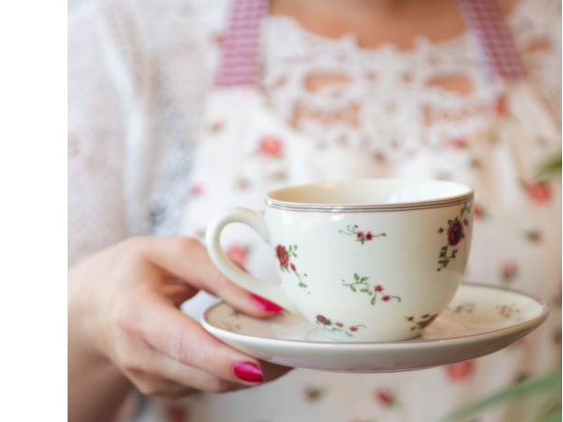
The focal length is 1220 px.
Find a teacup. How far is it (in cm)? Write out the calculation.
Position in the image: (360, 253)
Endpoints: (210, 254), (468, 253)
Apparent span = √((468 − 210)² + (254 − 253)²) = 258 px
Real span ≈ 11.7 cm
Depth = focal length × real span ÷ apparent span = 1220 × 11.7 ÷ 258 = 55.3 cm
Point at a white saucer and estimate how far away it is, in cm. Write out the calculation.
Position in the image: (434, 347)
Endpoints: (215, 336), (548, 314)
Apparent span = √((548 − 215)² + (336 − 314)²) = 334 px
Real span ≈ 14.8 cm
Depth = focal length × real span ÷ apparent span = 1220 × 14.8 ÷ 334 = 54.1 cm
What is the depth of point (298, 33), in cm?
75.3
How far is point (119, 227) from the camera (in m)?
0.71
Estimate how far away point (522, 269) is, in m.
0.74
